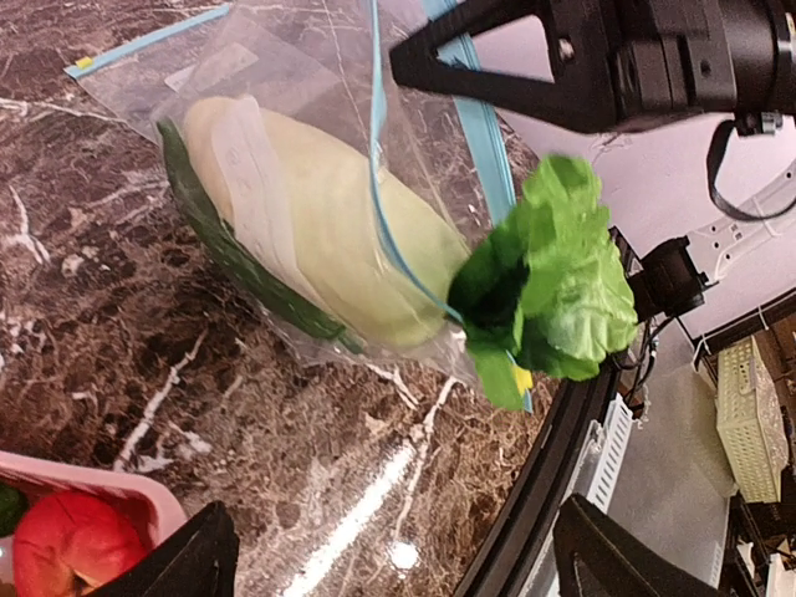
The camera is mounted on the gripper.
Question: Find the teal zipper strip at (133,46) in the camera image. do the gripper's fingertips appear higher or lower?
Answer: lower

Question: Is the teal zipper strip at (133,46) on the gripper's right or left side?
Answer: left

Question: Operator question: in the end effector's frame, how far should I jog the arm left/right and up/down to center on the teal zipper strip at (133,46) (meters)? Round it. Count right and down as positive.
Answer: [-0.24, -0.18]

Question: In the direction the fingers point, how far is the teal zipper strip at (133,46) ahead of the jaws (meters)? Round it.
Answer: 0.31

